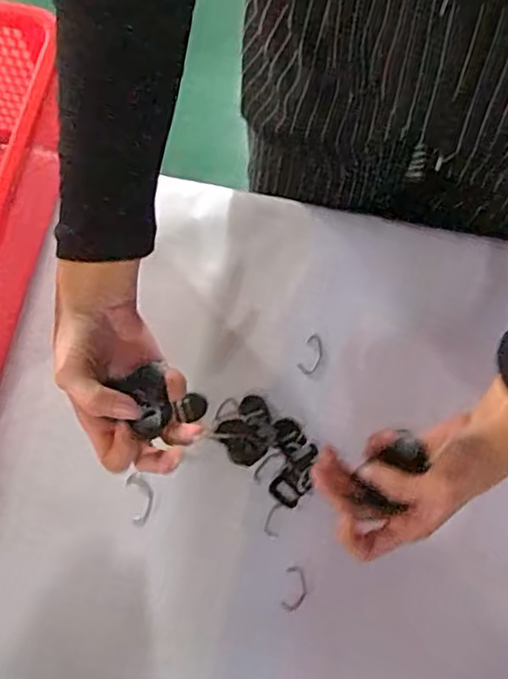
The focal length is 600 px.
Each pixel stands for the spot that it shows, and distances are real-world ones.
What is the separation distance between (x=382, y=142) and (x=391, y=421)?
224mm

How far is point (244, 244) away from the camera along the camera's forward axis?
54.6cm

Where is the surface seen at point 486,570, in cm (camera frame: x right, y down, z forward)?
(18.4, 18.2, 45.7)

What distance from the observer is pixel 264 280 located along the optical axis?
53.4 cm

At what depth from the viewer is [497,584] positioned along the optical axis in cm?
45.4

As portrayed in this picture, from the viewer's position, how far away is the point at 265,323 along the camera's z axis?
20.42 inches

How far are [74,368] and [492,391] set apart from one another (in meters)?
0.269

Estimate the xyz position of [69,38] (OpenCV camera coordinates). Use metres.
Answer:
(-0.105, -0.172, 0.360)

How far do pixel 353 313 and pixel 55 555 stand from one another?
312 millimetres

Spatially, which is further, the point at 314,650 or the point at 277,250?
the point at 277,250

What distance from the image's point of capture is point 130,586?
460 mm

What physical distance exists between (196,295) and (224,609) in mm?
259

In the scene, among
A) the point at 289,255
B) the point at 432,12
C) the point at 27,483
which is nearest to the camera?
the point at 432,12

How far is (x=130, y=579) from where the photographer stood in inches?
18.16

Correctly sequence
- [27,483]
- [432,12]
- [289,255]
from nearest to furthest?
[432,12], [27,483], [289,255]

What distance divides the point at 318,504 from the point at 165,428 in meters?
0.149

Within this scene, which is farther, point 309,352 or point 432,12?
point 309,352

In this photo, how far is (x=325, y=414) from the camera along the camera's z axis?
493 millimetres

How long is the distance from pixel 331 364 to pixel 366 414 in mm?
51

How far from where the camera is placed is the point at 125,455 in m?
0.394

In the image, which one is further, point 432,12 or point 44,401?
point 44,401

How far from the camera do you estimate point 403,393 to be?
1.618ft

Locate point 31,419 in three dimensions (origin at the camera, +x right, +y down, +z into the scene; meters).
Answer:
(-0.183, 0.066, 0.501)
